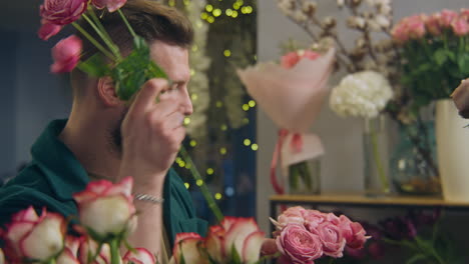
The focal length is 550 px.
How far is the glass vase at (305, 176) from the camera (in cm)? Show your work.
Opposite edges: (304, 160), (304, 194)
Actual span ≈ 10.0 cm
Span in the image = 194 - 160 = 34 px
Distance = focal length * actual span / span in the image = 550 * 10.0 / 34 = 161.8 cm
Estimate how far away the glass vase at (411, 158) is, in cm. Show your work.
Opposite edges: (409, 125), (417, 195)
Actual span ≈ 20.1 cm
Span in the image = sqrt((417 - 409)^2 + (195 - 125)^2) = 70 px
Distance = focal length * actual span / span in the image = 550 * 20.1 / 70 = 157.9 cm
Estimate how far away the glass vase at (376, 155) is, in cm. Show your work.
Opposite edges: (372, 118), (378, 195)
Actual span ≈ 22.8 cm
Span in the image = sqrt((378 - 372)^2 + (195 - 118)^2) = 77 px
Distance = focal length * actual span / span in the image = 550 * 22.8 / 77 = 162.9 cm
